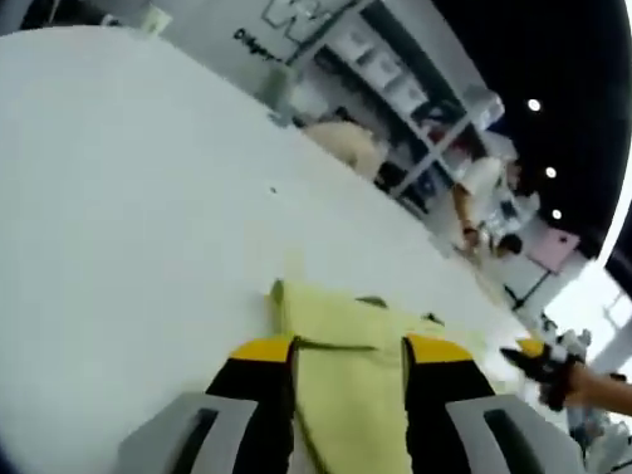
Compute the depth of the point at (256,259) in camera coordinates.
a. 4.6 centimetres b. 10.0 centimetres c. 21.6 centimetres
c
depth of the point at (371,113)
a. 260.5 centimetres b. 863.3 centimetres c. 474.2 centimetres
a
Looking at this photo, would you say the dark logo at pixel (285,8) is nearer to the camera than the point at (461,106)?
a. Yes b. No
a
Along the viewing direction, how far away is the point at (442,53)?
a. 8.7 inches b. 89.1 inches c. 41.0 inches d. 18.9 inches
b
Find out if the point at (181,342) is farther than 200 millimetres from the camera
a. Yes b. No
b
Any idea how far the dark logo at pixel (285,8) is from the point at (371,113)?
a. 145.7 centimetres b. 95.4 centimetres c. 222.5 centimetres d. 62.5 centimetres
a
